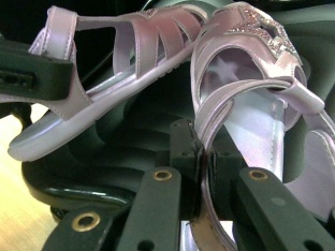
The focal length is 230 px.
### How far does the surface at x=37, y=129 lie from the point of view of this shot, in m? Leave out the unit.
0.155

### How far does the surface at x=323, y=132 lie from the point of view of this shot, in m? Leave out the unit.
0.104

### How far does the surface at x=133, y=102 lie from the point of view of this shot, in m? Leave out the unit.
0.230

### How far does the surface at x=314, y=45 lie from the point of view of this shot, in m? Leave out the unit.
0.202

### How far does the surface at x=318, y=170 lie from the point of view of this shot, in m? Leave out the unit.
0.106

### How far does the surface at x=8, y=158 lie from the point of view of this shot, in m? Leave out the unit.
0.357

